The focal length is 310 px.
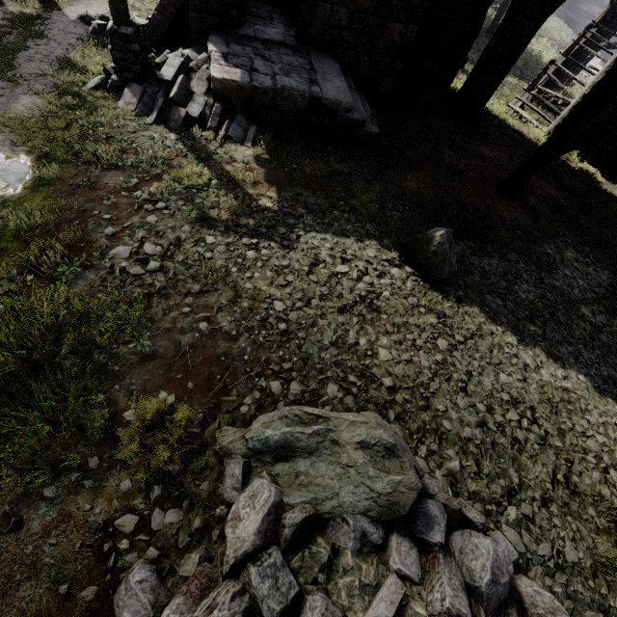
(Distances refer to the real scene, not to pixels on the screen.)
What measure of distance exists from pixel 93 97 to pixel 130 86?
86 centimetres

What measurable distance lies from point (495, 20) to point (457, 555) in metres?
29.5

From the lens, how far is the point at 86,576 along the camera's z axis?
108 inches

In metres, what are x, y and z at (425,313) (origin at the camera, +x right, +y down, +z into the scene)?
(2.16, 0.10, 5.69)

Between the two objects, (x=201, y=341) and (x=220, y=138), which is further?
(x=220, y=138)

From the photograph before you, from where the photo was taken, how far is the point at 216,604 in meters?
2.47

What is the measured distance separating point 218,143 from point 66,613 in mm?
7769

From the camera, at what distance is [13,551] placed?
8.89 ft

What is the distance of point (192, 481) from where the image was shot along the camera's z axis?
3293 mm

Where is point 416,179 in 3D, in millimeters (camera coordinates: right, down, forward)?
(3010, -3572, 8562)

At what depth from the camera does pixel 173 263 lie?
16.1 feet

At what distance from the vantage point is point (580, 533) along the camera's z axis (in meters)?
4.19

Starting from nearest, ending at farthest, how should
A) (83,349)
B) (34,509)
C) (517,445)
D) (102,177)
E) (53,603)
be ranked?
(53,603) < (34,509) < (83,349) < (517,445) < (102,177)

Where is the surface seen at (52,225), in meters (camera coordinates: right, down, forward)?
(-3.97, -1.29, 4.79)

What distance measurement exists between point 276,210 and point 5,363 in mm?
4700

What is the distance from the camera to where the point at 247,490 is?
3.14m

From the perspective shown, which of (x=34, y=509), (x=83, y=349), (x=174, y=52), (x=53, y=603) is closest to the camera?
(x=53, y=603)

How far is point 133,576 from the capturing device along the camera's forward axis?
8.85 feet

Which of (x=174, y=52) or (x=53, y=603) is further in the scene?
(x=174, y=52)

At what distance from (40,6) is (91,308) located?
10.2m

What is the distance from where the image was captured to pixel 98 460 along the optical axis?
127 inches

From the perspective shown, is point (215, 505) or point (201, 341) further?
point (201, 341)

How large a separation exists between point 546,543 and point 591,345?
4.55 metres
